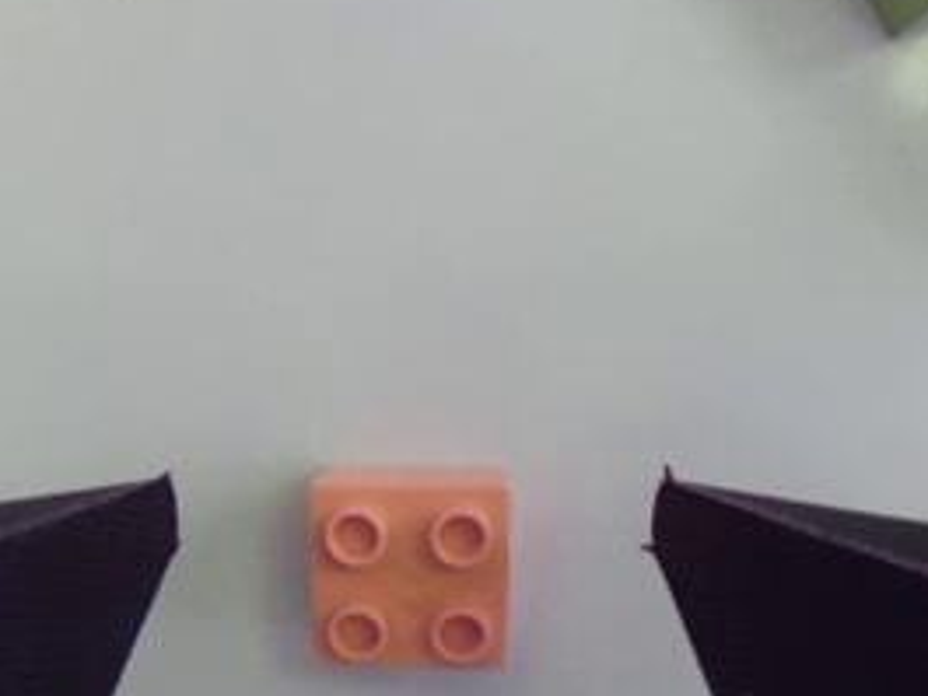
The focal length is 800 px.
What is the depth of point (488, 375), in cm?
13.8
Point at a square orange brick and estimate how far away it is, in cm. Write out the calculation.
Position in the image: (411, 568)
Endpoints: (309, 566), (509, 566)
Size in the image = 509 - 309 = 200 px
Physical size ~ 3.1 cm
Distance from the camera = focal length * physical size / size in the image = 800 * 3.1 / 200 = 12.4 cm
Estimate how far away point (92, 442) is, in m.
0.142
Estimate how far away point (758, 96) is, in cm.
13.8
